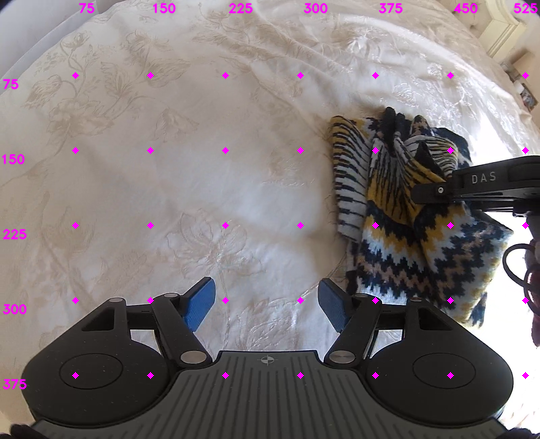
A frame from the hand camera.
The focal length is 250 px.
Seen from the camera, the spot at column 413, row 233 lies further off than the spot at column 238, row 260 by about 3 cm.
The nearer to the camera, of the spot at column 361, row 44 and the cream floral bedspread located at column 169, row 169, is the cream floral bedspread located at column 169, row 169.
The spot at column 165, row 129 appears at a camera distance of 22 cm.
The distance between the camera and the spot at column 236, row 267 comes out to 20 cm.
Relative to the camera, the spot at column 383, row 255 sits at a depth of 22 cm.
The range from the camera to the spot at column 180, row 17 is 29 cm.
